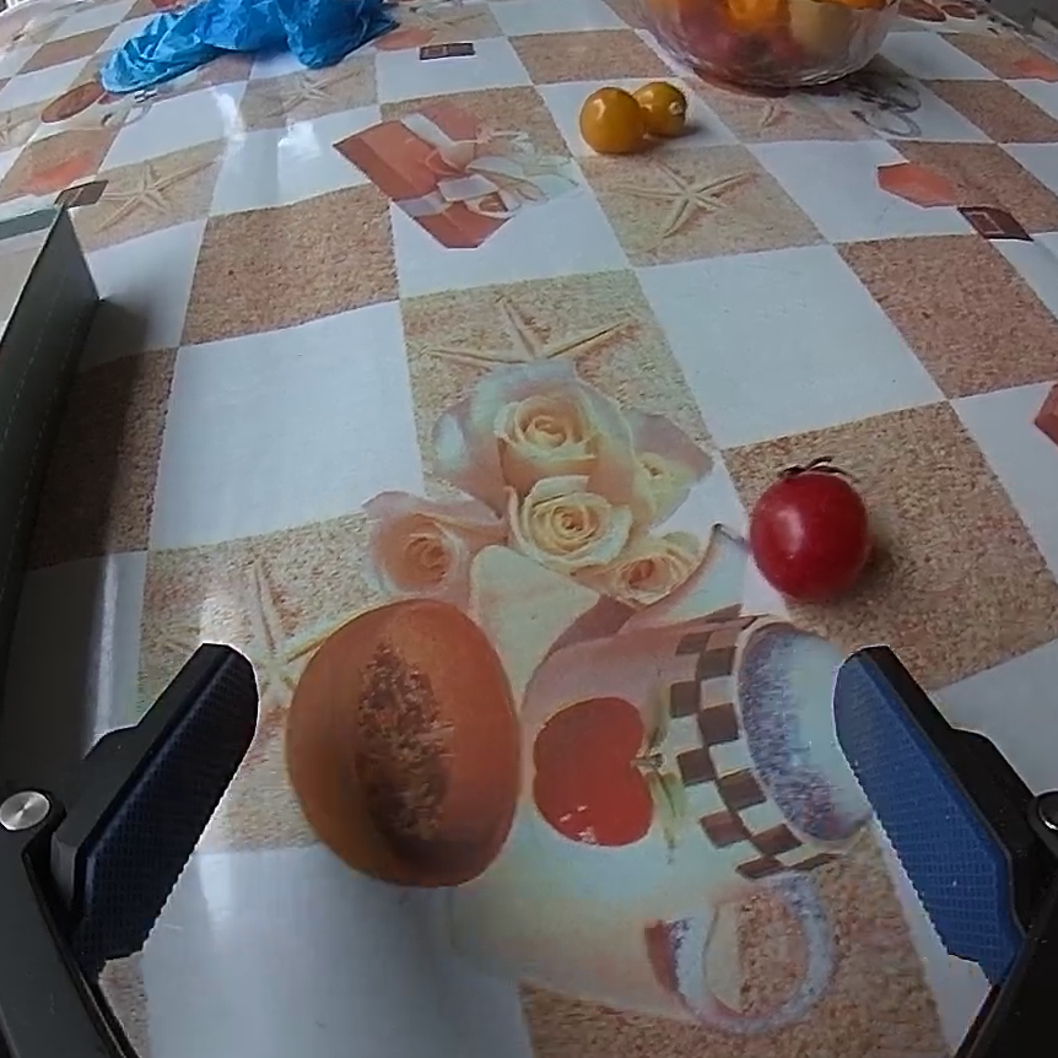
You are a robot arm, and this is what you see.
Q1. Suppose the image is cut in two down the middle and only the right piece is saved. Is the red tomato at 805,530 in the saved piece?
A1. yes

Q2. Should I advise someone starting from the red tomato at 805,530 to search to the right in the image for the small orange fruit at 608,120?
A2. no

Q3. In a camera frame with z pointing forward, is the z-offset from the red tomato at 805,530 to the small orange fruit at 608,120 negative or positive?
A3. positive

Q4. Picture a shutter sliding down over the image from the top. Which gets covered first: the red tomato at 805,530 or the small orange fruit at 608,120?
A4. the small orange fruit

